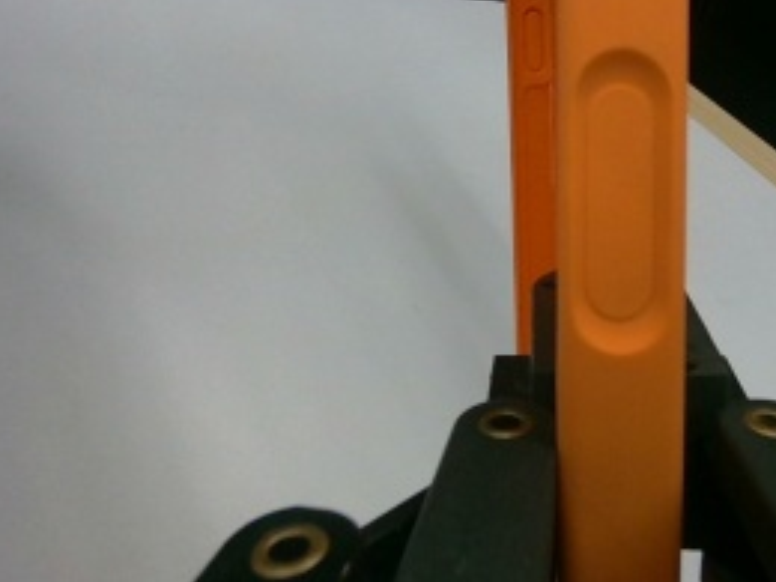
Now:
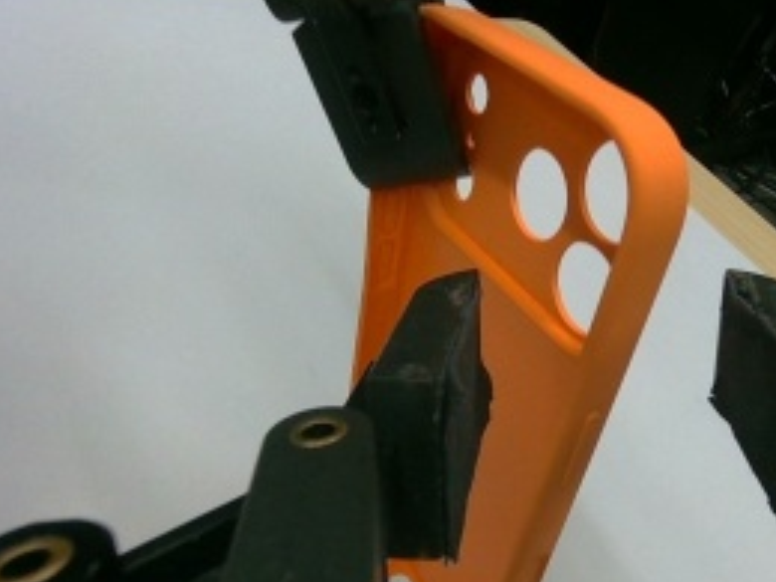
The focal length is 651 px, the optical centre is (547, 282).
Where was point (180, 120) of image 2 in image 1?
[300, 88]
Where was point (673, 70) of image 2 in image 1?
[755, 106]
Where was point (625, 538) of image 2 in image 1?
hidden
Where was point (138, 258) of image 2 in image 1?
[259, 196]
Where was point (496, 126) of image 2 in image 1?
moved
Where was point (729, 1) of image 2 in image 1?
out of view
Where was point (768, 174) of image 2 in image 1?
out of view
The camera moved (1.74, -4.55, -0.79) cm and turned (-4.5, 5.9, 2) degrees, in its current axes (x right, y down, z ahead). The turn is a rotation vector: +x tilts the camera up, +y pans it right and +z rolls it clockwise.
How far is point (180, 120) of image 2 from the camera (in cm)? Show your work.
Same point in image 1: (300, 88)
Lens distortion: small
Corrected for the turn = (300, 88) rotated by (4.5, -5.9, -2) degrees = (203, 31)
Shift in y = 31 - 120 = -89 px
Pixels from centre = 31 - 282 = -251 px
Depth = (focal length * move down - pixels from centre * move ahead) / shift = (651 * (-4.55) - (-251) * (-0.79)) / (-89) = (-2962.05 - 198.29) / (-89) = -3160.34 / (-89) = 35.5 cm
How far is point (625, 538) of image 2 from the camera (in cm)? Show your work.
Same point in image 1: hidden, so can't triangulate
Depth by eye ≈ 26.5 cm
